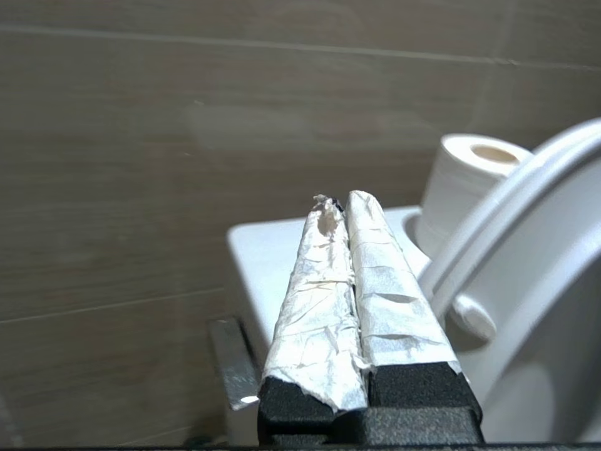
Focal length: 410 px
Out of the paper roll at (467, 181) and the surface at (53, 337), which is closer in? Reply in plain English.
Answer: Going with the paper roll at (467, 181).
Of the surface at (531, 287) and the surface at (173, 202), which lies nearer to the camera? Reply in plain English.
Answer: The surface at (531, 287), by the look of it.
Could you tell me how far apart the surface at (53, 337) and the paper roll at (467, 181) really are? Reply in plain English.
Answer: I get 50 cm.
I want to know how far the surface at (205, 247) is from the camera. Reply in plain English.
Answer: Somewhere near 51 cm.
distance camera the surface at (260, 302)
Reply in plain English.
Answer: 30 cm, roughly.
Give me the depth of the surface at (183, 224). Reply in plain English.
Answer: I'd estimate 48 cm.
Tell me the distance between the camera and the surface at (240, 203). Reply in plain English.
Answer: The depth is 49 cm.
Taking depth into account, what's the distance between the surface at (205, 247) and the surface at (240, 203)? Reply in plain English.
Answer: Roughly 7 cm in a straight line.
